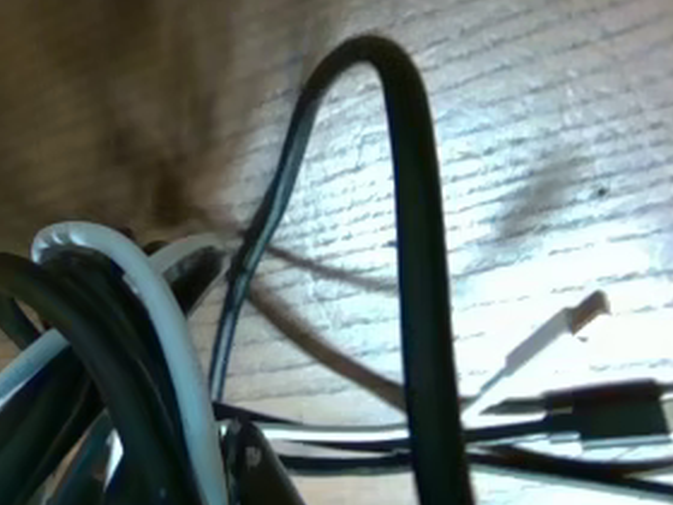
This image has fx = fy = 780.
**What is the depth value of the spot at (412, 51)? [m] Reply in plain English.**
Roughly 0.160 m.

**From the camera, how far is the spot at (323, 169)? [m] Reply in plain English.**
About 0.176 m from the camera.

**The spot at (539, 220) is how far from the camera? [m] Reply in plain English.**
Estimated at 0.176 m.

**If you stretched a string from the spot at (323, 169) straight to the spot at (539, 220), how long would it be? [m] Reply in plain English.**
That's roughly 0.046 m.

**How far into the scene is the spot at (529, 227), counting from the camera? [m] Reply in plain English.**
It's about 0.177 m away.

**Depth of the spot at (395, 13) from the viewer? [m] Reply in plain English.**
Looks like 0.157 m.

